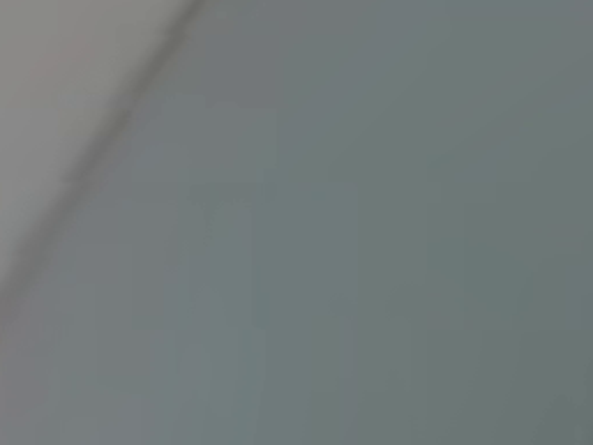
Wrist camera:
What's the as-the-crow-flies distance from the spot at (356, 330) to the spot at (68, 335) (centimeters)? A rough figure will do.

23

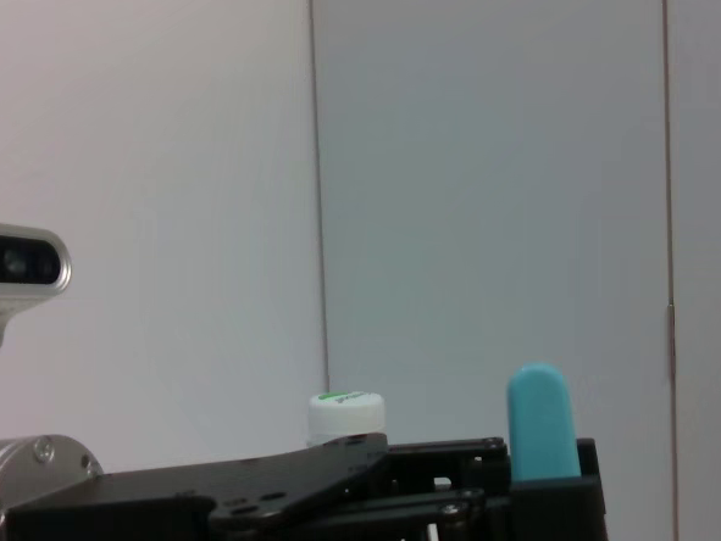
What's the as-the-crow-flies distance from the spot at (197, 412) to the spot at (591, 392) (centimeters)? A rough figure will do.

40

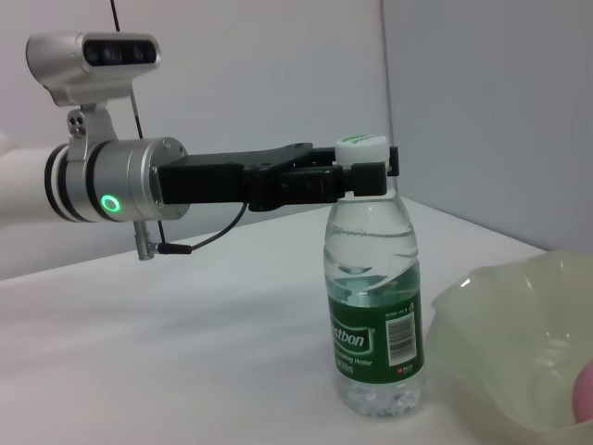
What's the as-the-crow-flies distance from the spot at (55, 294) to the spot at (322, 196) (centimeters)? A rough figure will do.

43

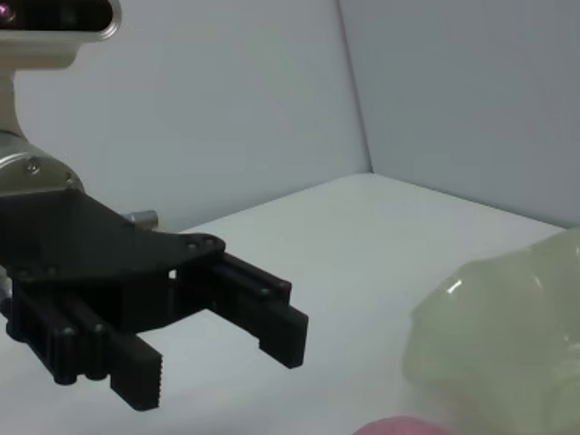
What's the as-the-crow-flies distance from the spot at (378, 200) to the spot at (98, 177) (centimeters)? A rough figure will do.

27

